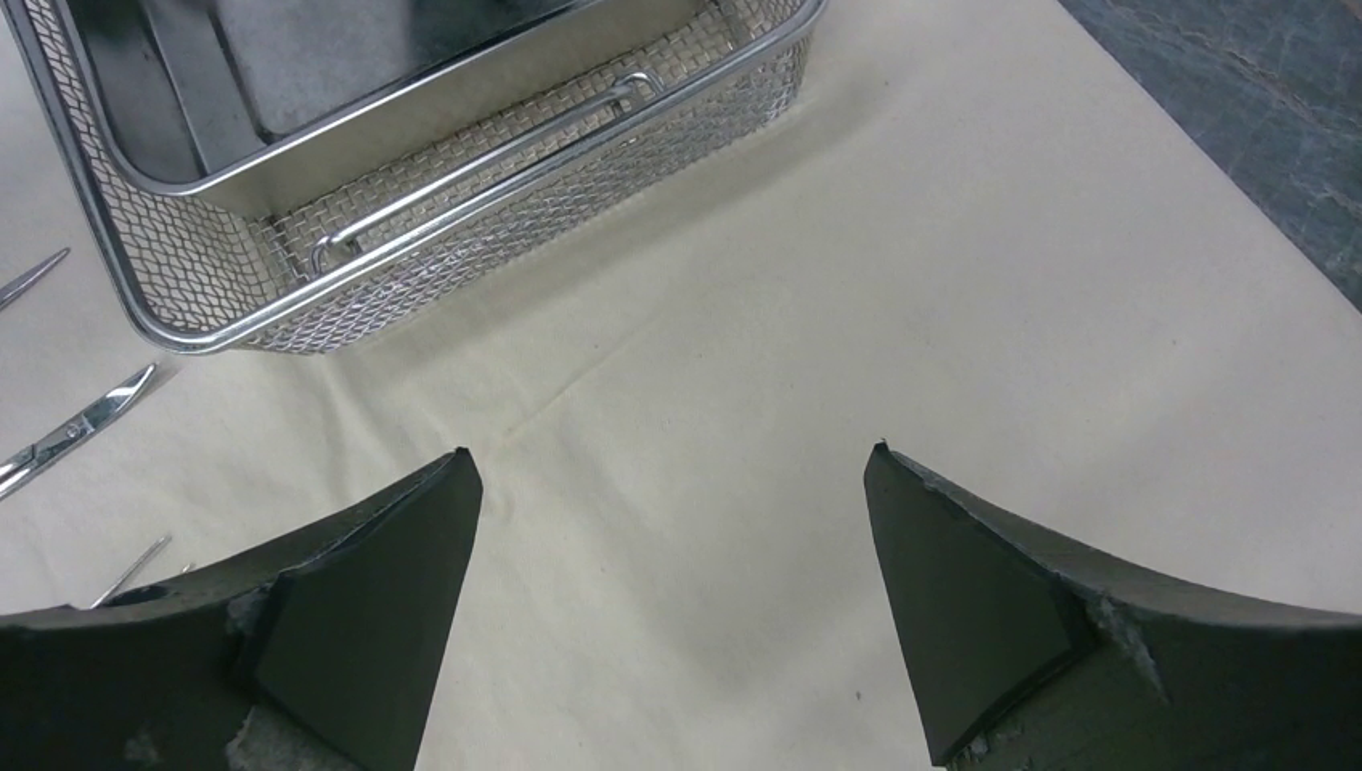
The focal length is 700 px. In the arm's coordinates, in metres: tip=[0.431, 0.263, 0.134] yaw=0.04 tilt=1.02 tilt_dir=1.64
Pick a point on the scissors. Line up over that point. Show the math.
Scissors: at (106, 410)
Spot straight below the gripper: (685, 472)
Offset right in the picture: about -0.241 m
Offset up in the picture: about 0.025 m
Picture right, in the arm's axes = (cos(yaw), sin(yaw)) = (cos(0.04), sin(0.04)) = (0.999, 0.040)
Picture up, in the arm's axes = (-sin(yaw), cos(yaw)) = (-0.040, 0.999)
Move = offset right * picture right + offset up * picture up = -0.241 * (0.999, 0.040) + 0.025 * (-0.040, 0.999) = (-0.242, 0.015) m
New position = tip + move = (0.431, 0.263) + (-0.242, 0.015) = (0.189, 0.278) m
Distance to move = sqrt((-0.242)^2 + 0.015^2) = 0.242 m
Lined up before the move (within 0.02 m)? 0.242 >= 0.02, so no
